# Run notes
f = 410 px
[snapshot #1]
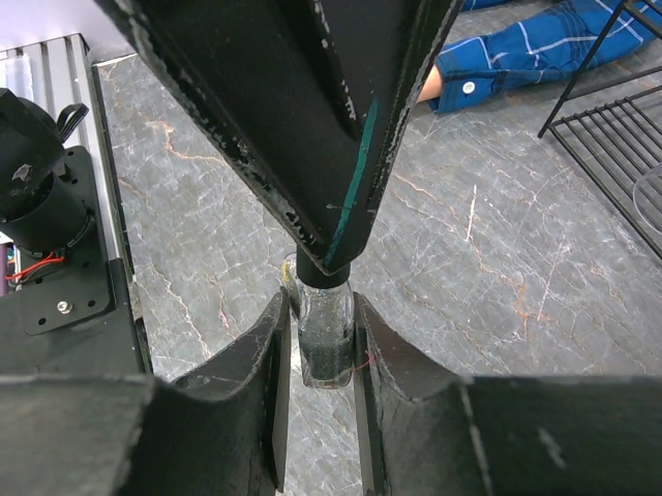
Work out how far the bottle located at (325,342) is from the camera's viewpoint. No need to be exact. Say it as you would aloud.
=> Five inches
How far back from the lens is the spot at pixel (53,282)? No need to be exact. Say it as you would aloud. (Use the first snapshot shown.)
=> Fourteen inches
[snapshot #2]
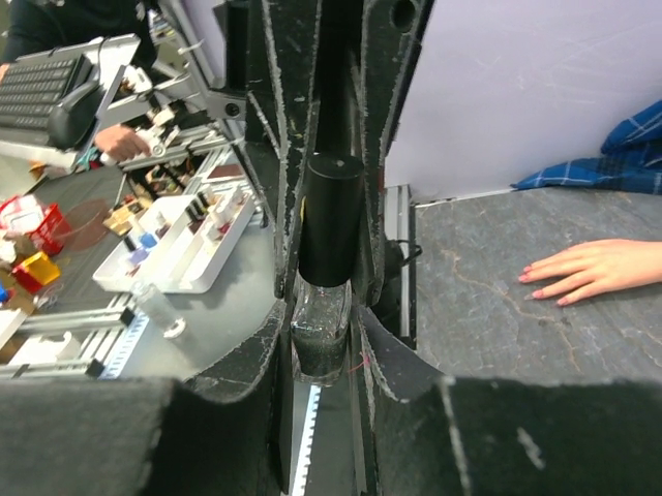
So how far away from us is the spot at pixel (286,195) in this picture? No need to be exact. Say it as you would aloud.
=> Four inches
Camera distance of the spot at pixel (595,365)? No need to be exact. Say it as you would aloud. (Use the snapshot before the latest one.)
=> Twelve inches
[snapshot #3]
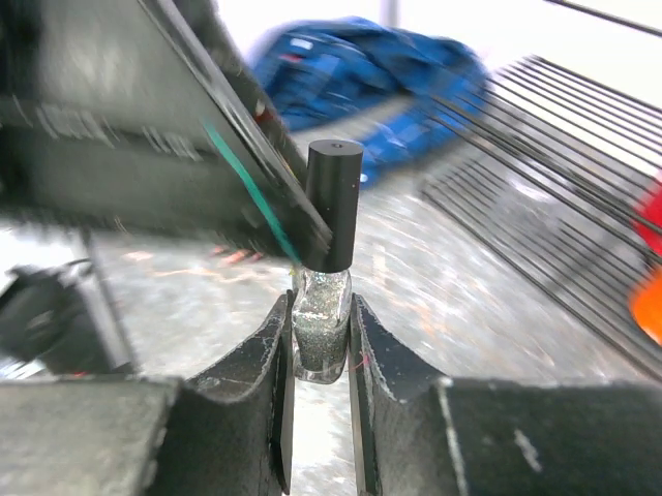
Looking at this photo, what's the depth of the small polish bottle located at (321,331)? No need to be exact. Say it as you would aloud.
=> Five inches
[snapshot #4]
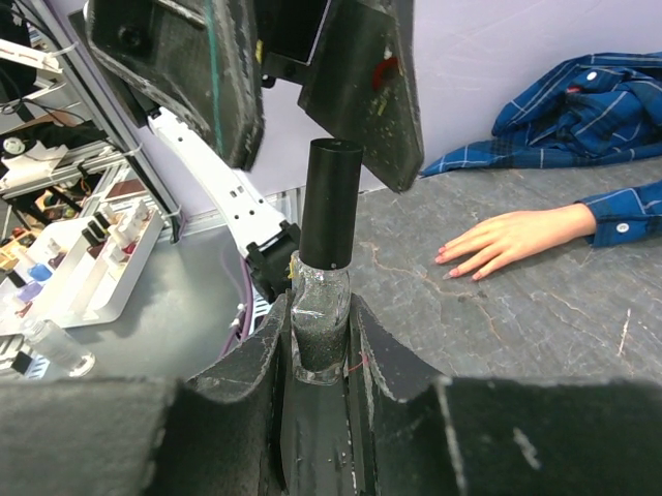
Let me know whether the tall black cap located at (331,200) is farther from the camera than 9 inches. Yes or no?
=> No
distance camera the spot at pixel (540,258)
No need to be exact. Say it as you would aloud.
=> Twenty-one inches
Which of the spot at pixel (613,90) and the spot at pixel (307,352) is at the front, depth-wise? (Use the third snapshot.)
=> The spot at pixel (307,352)
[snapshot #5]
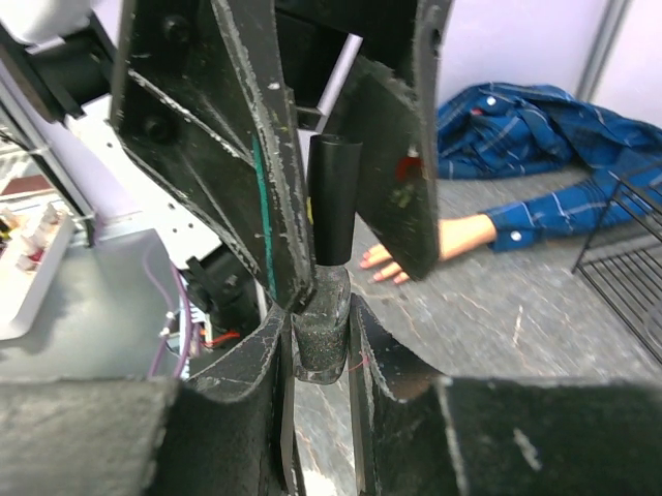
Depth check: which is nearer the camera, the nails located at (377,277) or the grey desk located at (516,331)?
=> The grey desk
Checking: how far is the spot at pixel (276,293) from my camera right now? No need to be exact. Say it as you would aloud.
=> Four inches
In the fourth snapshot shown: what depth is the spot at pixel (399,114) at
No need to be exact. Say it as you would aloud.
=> Five inches
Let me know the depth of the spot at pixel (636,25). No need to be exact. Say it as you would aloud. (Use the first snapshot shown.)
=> Seventeen inches
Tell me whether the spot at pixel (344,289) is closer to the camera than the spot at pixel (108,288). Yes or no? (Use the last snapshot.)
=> Yes
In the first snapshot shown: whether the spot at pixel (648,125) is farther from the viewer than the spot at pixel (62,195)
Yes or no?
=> Yes
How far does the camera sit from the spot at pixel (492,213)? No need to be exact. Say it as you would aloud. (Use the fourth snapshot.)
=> Twenty-five inches
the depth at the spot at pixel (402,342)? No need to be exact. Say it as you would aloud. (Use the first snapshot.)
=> Four inches
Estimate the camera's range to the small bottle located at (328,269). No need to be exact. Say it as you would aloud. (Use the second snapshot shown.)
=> Four inches
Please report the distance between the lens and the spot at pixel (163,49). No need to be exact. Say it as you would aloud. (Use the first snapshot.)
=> Two inches
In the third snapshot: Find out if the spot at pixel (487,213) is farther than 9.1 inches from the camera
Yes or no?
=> Yes
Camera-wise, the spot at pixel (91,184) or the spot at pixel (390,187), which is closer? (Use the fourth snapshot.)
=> The spot at pixel (390,187)
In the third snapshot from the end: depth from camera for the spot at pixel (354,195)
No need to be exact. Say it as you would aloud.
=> Four inches
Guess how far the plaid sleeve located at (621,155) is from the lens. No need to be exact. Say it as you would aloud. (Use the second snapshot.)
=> Twenty-six inches
